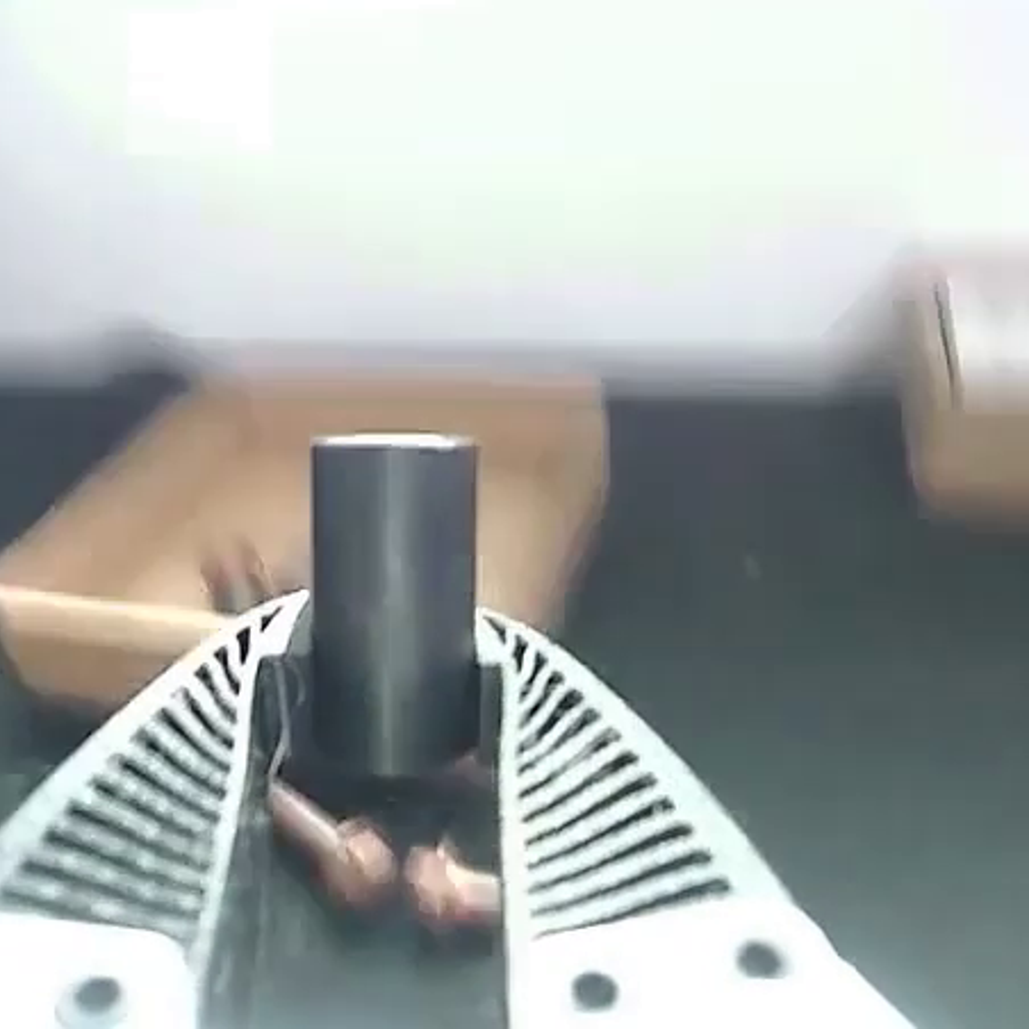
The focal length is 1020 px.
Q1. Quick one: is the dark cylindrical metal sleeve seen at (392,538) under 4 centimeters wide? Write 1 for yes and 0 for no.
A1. 1

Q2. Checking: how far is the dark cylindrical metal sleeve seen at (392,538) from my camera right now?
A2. I'd say 4.3 inches.

